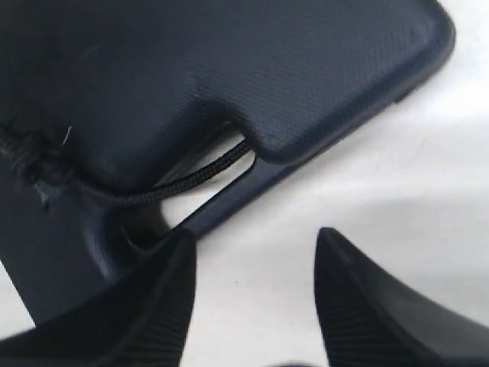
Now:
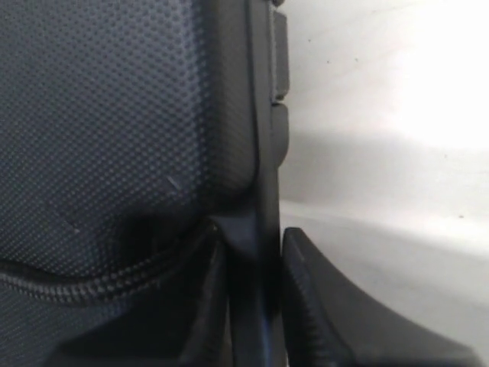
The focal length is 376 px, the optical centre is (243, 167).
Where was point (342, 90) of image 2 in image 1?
out of view
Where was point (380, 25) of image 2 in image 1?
out of view
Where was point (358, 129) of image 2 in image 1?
out of view
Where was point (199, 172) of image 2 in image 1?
out of view
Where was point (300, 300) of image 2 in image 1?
on the gripper
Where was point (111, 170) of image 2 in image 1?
out of view
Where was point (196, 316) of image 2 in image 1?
on the gripper
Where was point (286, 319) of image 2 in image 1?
on the gripper
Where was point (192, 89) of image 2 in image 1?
out of view
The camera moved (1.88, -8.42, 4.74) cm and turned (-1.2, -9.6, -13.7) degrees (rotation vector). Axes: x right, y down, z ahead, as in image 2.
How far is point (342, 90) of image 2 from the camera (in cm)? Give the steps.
Match in image 1: out of view, so can't triangulate
Estimated depth ≈ 15.4 cm
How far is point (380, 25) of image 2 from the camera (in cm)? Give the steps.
Match in image 1: out of view, so can't triangulate
Estimated depth ≈ 14.5 cm
